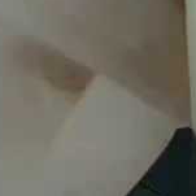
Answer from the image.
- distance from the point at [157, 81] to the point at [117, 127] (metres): 0.017
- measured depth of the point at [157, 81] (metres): 0.116
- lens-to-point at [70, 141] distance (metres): 0.119
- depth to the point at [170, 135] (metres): 0.117
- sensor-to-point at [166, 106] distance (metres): 0.117
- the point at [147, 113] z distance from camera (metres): 0.117
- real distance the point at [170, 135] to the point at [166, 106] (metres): 0.008
